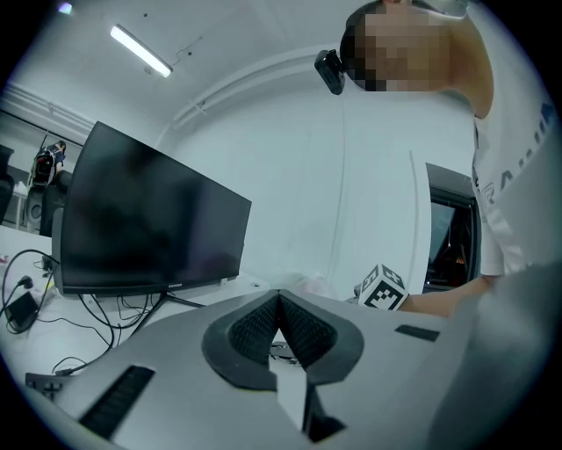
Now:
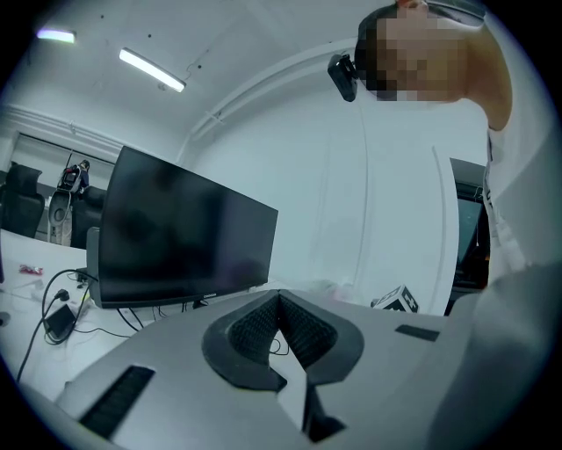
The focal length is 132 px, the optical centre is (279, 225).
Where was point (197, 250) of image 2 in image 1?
[167, 240]
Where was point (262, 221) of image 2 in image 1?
[236, 212]
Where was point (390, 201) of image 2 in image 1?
[364, 200]
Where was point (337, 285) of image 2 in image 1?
[309, 278]
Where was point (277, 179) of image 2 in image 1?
[255, 173]
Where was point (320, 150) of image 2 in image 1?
[301, 148]
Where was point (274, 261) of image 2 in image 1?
[249, 255]
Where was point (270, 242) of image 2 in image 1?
[245, 234]
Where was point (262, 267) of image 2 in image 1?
[234, 260]
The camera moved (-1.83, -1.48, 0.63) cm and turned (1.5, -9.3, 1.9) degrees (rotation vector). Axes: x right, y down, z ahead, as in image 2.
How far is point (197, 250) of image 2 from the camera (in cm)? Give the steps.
Match in image 1: (167, 240)
Lens distortion: too large to triangulate
Depth by eye ~ 34.0 cm
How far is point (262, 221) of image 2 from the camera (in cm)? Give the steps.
Match in image 1: (236, 212)
Lens distortion: small
Corrected for the turn = (236, 212) rotated by (-1.5, 9.3, -1.9) degrees = (258, 217)
Shift in x = 258 - 262 = -4 px, too small to triangulate
Depth by eye ~ 56.9 cm
